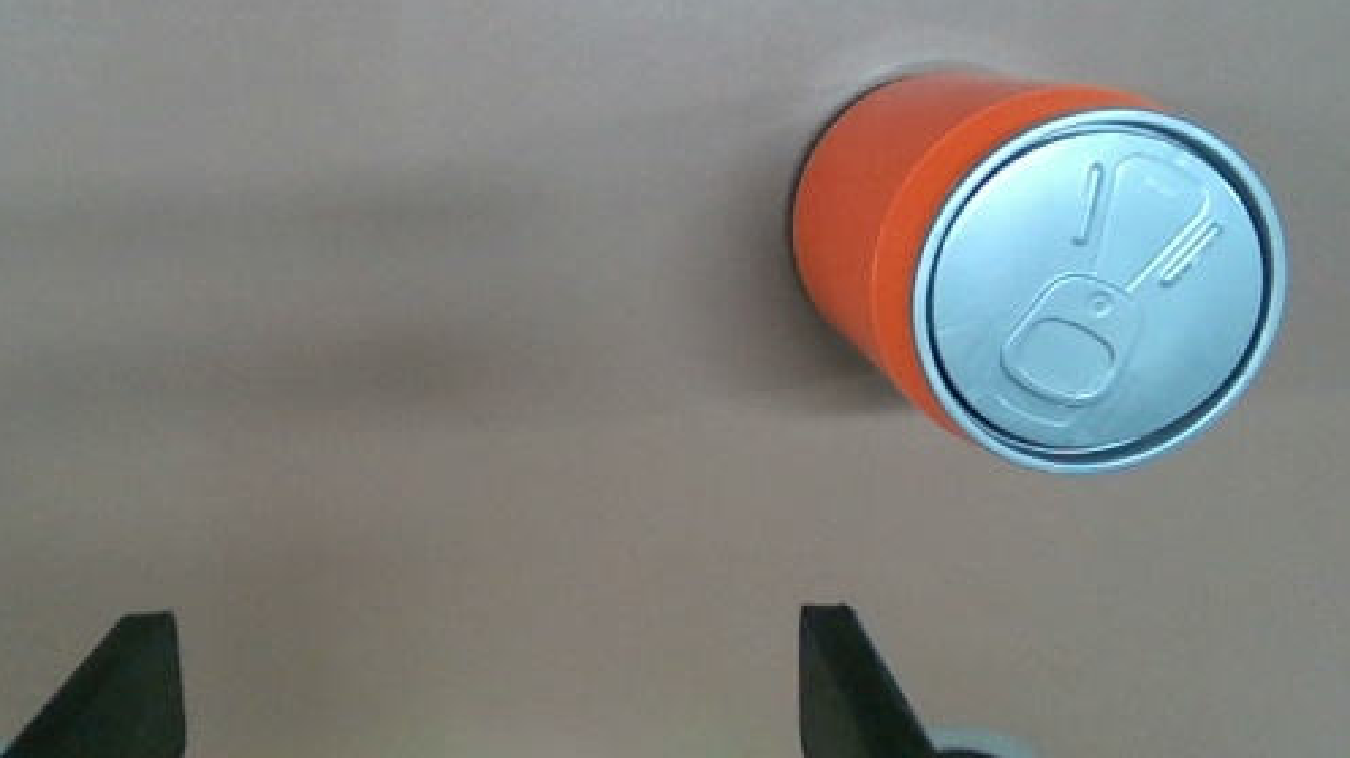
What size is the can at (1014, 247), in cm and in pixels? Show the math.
Real size: about 24.6 cm
Edges: (813, 147), (1255, 368)
Size in the image = sqrt((1255 - 813)^2 + (368 - 147)^2) = 494 px
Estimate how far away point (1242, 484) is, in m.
0.690
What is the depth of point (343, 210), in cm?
65.5
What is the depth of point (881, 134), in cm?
55.2
